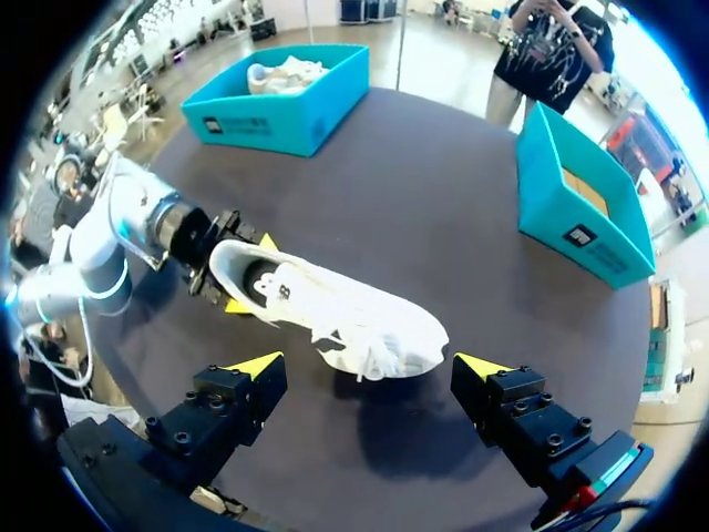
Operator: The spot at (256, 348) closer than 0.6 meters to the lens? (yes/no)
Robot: yes
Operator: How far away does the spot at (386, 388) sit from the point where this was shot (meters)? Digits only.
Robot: 0.28
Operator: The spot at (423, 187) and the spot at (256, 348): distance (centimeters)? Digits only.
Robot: 37
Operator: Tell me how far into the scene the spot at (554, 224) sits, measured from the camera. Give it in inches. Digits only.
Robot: 12
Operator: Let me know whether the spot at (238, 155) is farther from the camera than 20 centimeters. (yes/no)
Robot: yes
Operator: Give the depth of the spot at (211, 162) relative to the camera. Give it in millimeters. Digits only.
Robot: 405
